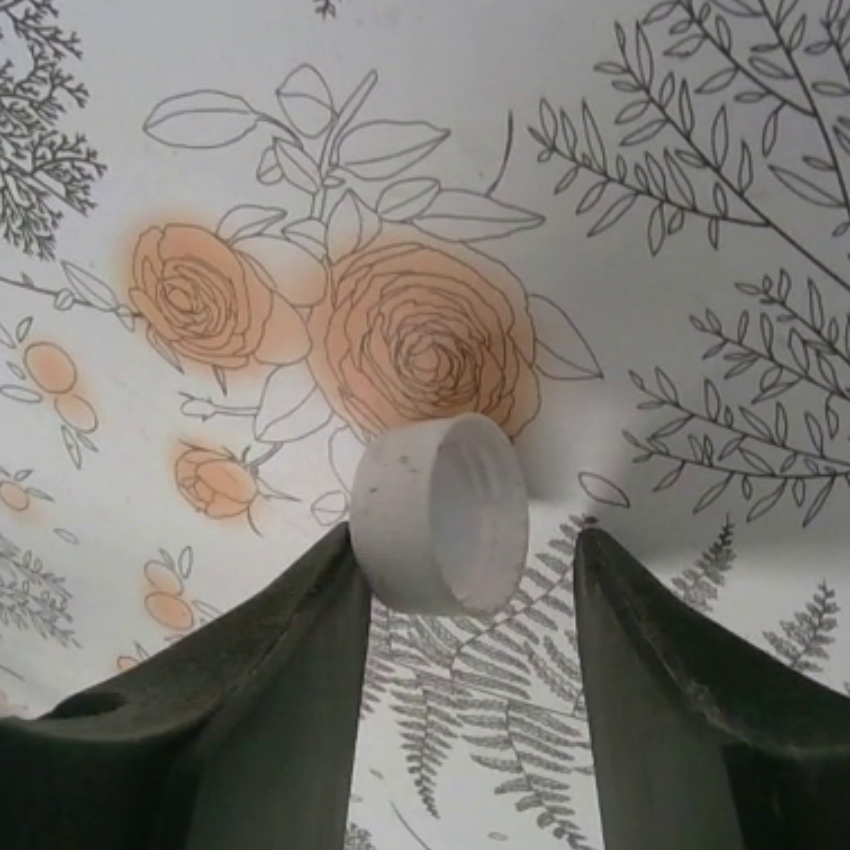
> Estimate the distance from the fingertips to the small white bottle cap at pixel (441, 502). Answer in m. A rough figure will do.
My estimate: 0.02 metres.
